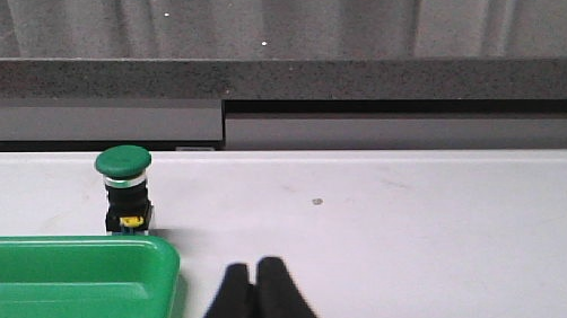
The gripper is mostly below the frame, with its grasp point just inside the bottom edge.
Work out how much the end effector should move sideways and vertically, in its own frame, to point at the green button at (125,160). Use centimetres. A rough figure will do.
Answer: 9 cm left / 7 cm down
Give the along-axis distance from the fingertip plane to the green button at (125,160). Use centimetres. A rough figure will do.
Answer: ~26 cm
